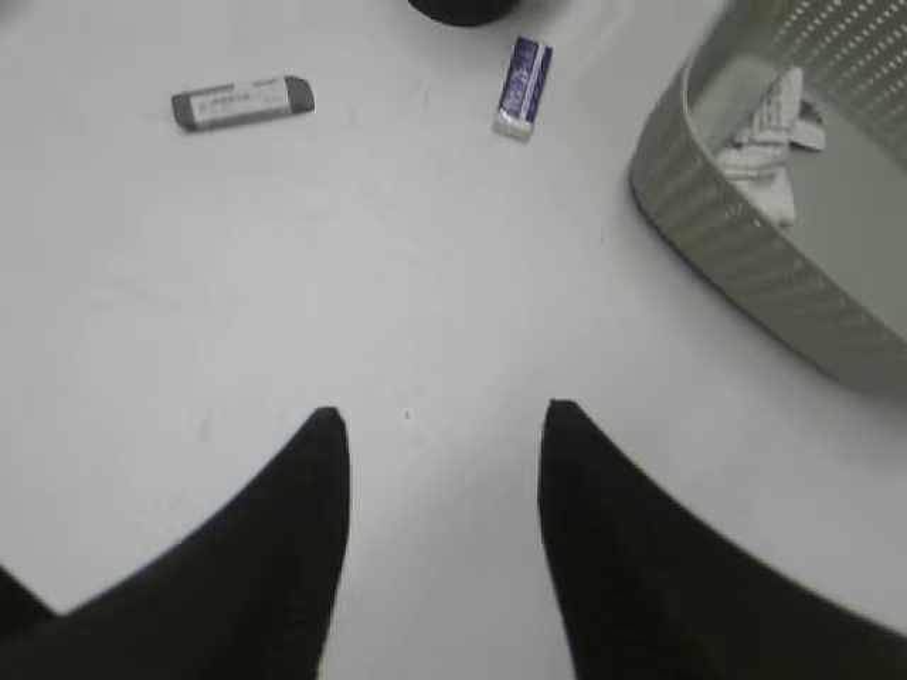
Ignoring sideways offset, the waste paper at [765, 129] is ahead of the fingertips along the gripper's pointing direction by 9.8 inches.
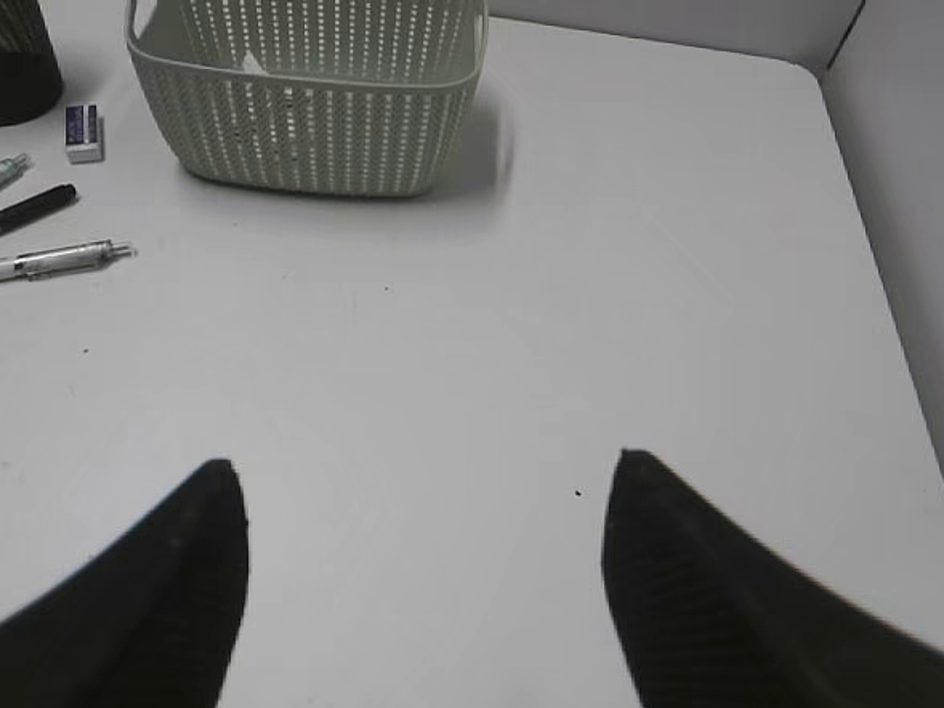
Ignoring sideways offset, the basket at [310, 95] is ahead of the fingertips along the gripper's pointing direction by 14.0 inches.
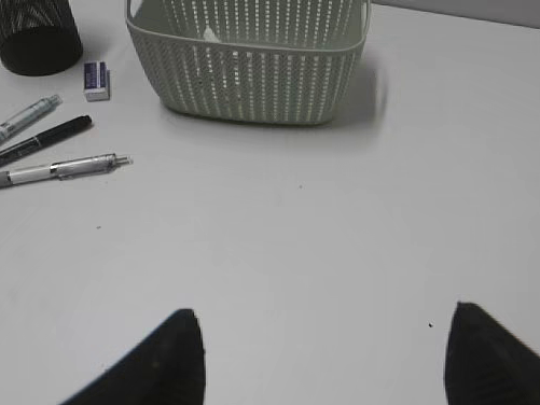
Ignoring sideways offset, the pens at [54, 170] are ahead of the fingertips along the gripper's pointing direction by 12.8 inches.
